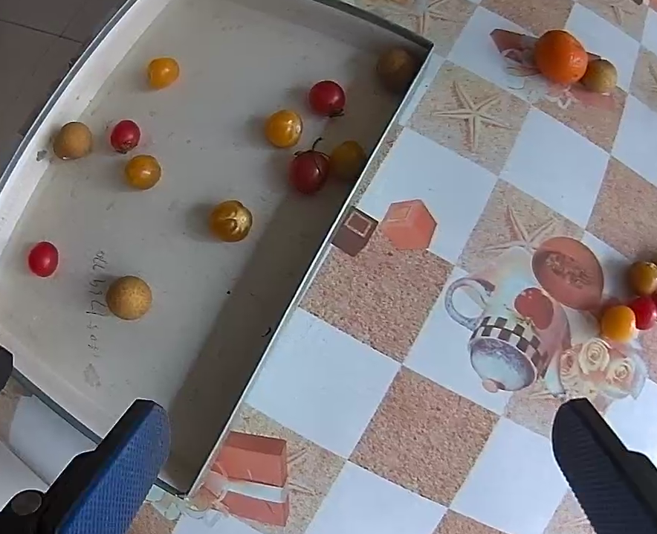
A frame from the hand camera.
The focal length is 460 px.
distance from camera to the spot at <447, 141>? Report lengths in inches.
10.6in.
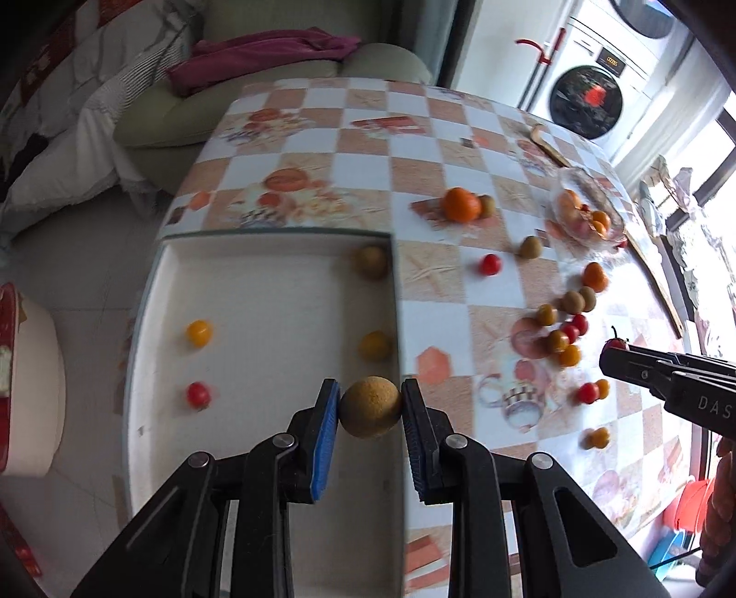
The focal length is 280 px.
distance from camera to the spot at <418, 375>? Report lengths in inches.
8.5in.
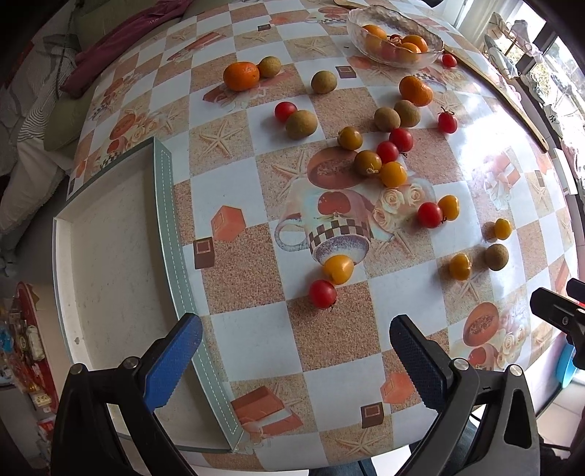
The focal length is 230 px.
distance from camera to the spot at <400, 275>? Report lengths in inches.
6.6in.
